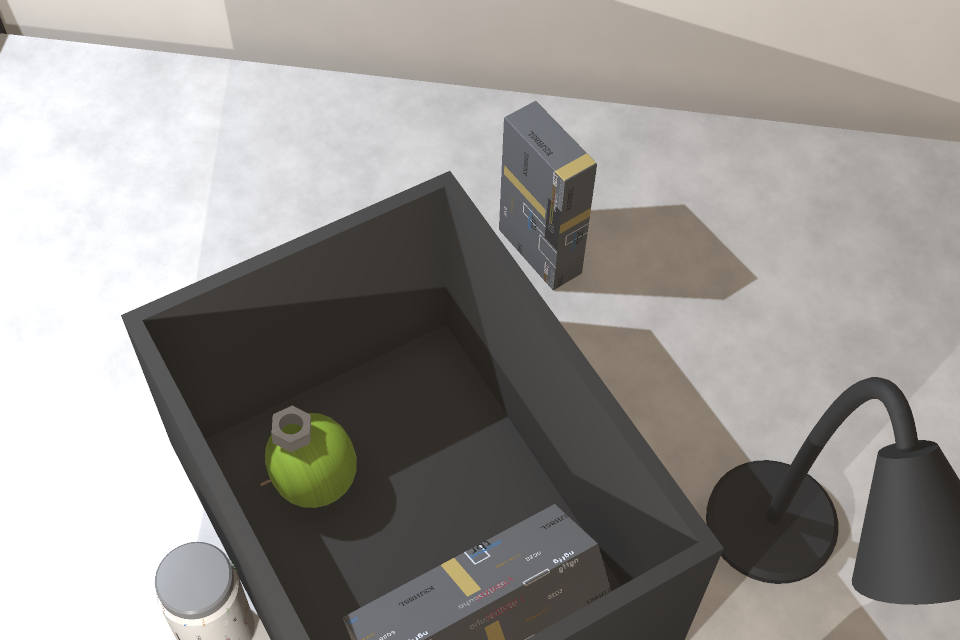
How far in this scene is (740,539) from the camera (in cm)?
117.3

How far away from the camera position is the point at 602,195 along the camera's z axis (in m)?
1.403

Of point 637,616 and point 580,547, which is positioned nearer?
point 637,616

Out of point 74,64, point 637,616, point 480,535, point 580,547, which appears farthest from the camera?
point 74,64

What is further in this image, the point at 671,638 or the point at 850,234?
the point at 850,234

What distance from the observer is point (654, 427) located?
1253 mm

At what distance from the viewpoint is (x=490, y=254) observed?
3.589ft

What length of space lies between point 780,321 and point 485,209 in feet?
1.064

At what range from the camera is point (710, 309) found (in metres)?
1.326

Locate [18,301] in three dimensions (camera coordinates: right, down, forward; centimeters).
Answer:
(-46.0, -1.8, 131.9)

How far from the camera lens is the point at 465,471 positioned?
48.08 inches

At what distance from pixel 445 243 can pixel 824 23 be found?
1.594 feet

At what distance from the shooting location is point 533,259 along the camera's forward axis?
133.7cm

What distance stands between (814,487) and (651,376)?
0.187 metres

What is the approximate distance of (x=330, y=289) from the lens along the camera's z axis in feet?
3.789

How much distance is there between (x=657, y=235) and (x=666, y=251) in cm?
2.2

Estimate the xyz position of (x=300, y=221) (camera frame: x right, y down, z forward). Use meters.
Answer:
(-0.187, -0.103, 1.378)
